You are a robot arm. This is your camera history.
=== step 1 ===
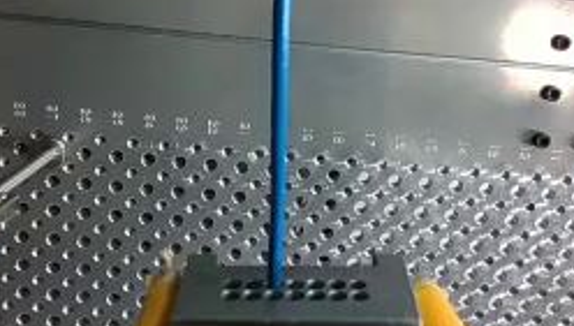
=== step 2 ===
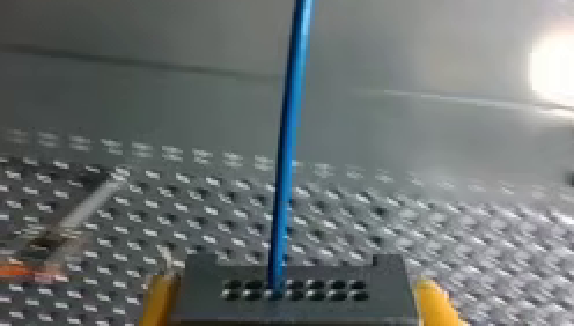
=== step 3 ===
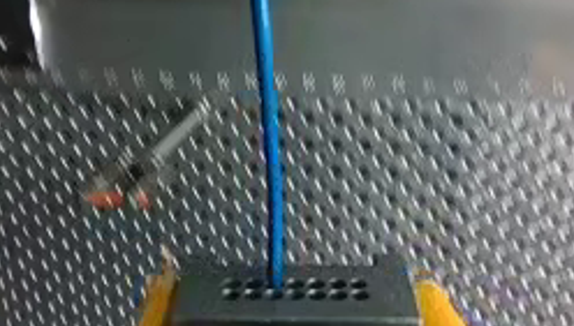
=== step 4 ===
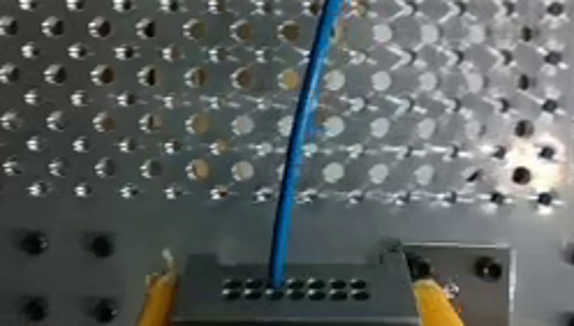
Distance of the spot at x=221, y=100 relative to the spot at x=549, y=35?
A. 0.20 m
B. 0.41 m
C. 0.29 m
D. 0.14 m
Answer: D
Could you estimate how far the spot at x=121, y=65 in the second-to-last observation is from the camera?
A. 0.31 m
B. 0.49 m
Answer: B
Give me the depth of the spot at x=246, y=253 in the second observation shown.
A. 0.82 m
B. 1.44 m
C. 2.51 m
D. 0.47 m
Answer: D
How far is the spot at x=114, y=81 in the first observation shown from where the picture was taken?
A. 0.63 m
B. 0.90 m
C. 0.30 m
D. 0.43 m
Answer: D
